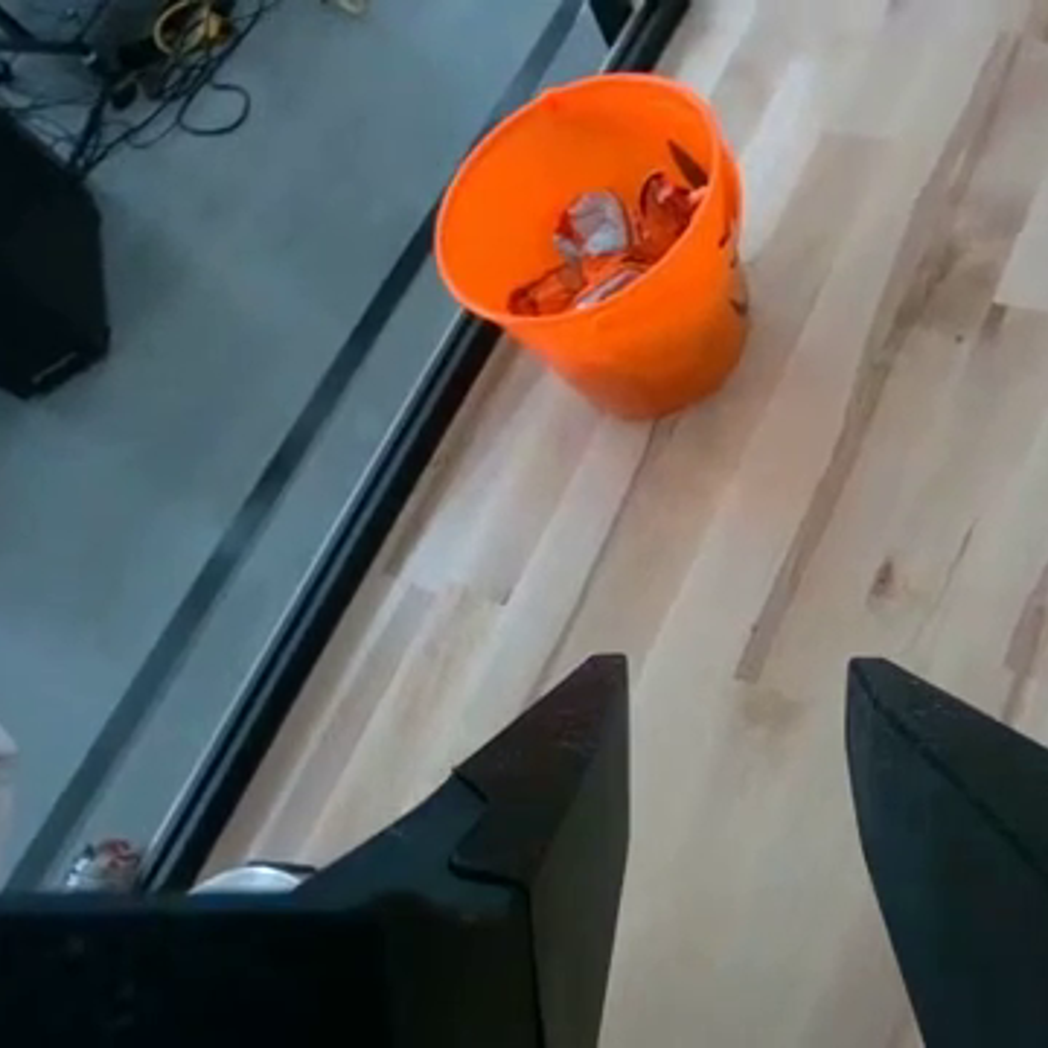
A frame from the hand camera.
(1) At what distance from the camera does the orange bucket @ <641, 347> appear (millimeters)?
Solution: 446
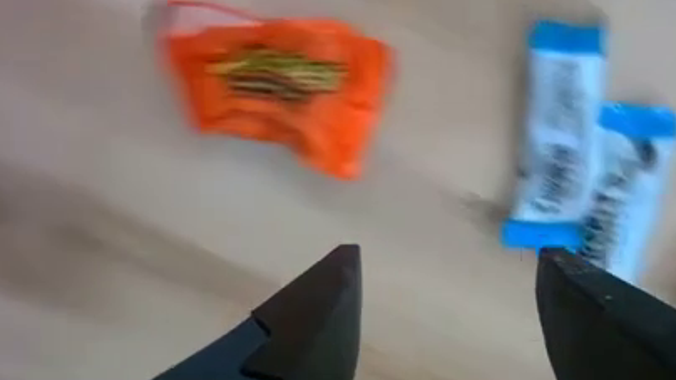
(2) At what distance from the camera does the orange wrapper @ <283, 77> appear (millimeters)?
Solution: 192
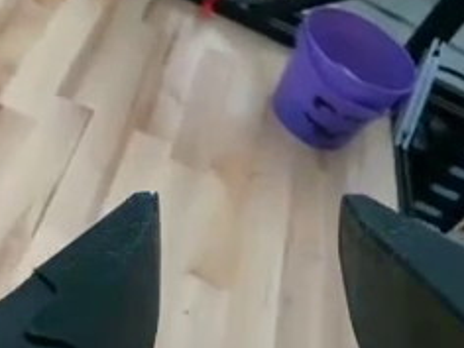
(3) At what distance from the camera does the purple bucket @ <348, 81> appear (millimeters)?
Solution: 675
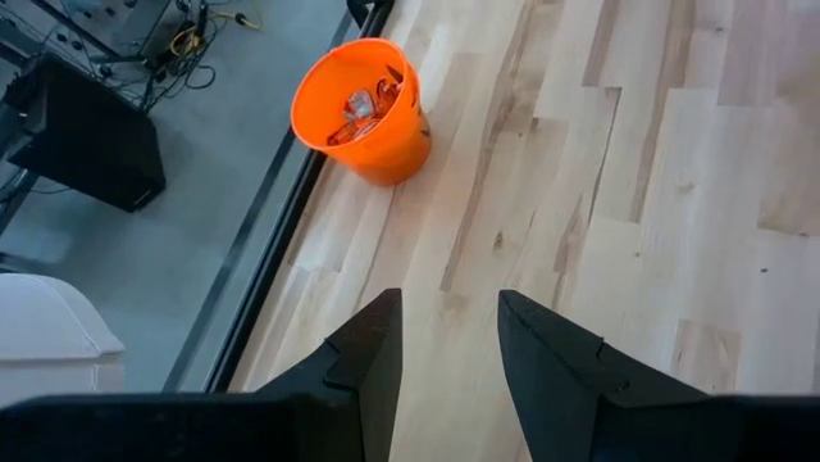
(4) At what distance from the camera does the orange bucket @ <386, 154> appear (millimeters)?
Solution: 458
